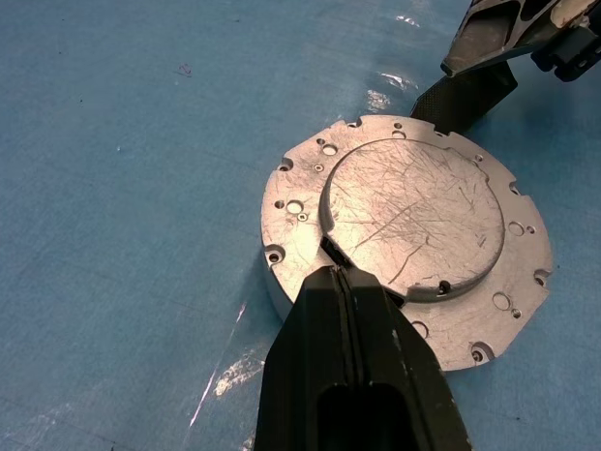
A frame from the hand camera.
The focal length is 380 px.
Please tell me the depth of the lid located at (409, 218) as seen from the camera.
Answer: Approx. 11.3 cm
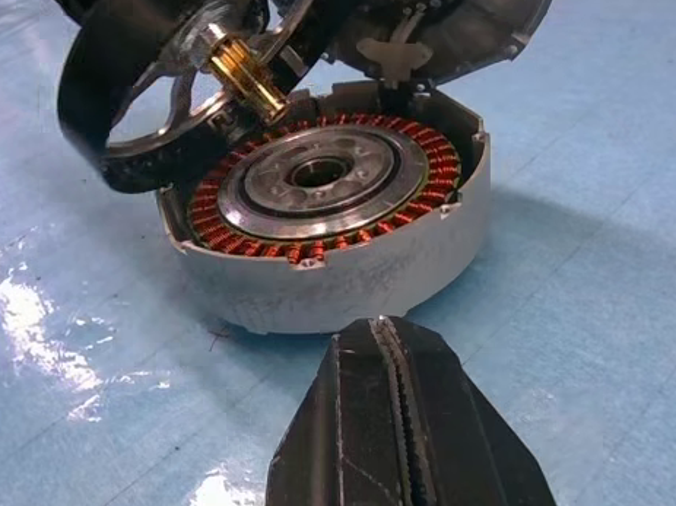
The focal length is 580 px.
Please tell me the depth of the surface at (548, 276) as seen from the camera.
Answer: Approx. 17.2 cm
